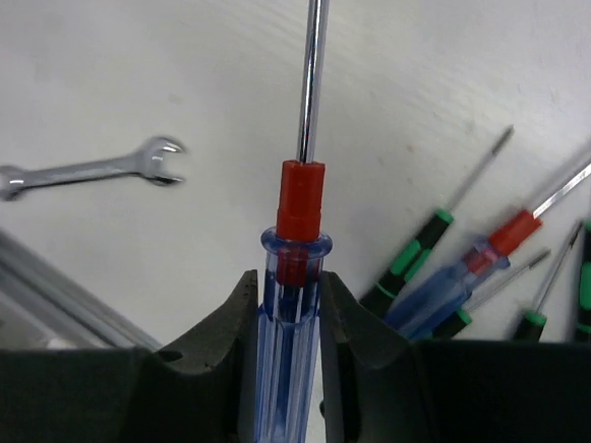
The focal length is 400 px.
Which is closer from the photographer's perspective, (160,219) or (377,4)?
(377,4)

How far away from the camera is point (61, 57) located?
0.275 m

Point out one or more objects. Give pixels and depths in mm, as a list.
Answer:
- red-and-blue screwdriver (294,277): 139 mm

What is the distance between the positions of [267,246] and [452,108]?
0.132 m

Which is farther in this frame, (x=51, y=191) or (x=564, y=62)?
(x=51, y=191)

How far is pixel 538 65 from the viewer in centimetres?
19.5

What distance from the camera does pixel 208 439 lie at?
0.062 m

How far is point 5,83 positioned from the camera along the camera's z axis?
0.293 meters

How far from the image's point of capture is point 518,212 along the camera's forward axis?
205 millimetres

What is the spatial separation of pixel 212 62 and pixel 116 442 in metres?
0.240

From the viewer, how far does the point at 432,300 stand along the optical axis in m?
0.213

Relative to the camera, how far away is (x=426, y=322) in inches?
8.57

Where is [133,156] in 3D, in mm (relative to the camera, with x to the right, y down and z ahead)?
(-109, -43, 267)

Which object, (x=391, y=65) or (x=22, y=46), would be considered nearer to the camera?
(x=391, y=65)

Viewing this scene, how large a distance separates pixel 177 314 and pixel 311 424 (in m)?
0.114

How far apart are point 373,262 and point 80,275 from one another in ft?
0.704

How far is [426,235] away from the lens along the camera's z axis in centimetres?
21.3

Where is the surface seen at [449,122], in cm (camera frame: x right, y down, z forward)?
(8.1, -5.2, 21.0)
